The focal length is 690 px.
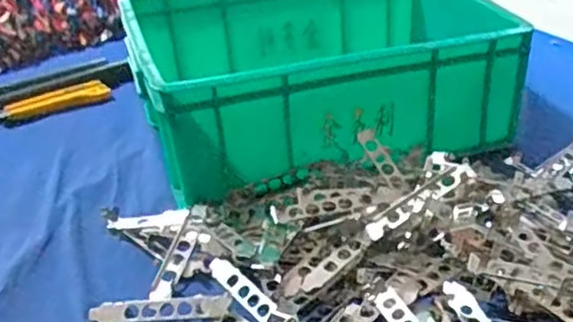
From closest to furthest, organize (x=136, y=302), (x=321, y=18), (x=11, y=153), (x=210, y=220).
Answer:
1. (x=136, y=302)
2. (x=210, y=220)
3. (x=11, y=153)
4. (x=321, y=18)

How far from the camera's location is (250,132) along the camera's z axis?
2.292 ft

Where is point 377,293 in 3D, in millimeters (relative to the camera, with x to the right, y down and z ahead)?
(77, 111, 569)

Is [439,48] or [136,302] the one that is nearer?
[136,302]

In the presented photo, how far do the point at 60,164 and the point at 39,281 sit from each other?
227 millimetres

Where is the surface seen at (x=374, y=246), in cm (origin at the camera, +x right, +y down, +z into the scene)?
(8.1, 7.8, 62.0)

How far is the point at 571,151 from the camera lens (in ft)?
2.515

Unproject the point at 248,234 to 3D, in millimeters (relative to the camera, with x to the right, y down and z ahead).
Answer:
(-35, 69, 653)

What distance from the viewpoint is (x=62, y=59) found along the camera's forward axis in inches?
45.42

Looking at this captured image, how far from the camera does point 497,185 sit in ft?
2.051

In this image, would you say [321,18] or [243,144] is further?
[321,18]

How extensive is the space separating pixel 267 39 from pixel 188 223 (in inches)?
14.89

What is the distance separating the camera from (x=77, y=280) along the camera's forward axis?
25.48 inches

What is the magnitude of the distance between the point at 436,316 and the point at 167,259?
25.6 cm

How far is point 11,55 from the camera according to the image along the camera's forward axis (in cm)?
114.7

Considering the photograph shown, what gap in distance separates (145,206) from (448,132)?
341 mm

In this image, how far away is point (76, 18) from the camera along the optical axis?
1234 mm

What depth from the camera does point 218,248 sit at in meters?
0.653

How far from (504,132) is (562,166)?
0.268 ft

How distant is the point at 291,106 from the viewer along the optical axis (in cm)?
69.8

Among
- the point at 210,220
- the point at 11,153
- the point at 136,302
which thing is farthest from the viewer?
the point at 11,153

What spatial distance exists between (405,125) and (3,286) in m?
0.424

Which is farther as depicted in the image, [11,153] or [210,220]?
[11,153]
